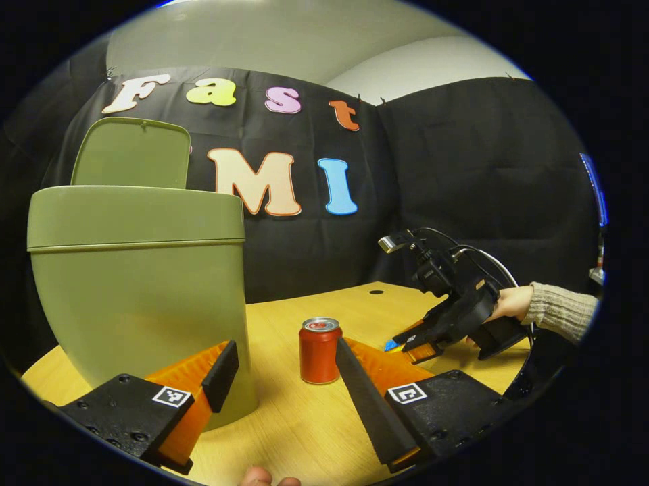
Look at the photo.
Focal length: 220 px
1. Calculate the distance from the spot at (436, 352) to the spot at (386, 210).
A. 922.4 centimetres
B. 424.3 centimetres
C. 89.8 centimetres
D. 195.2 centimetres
C. 89.8 centimetres
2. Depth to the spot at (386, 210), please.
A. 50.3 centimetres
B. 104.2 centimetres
B. 104.2 centimetres
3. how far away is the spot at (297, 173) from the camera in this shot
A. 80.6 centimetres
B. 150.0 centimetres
A. 80.6 centimetres
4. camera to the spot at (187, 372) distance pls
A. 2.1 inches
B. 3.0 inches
B. 3.0 inches
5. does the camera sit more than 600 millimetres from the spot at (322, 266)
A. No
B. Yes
B. Yes
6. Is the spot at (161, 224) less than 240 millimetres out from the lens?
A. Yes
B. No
A. Yes
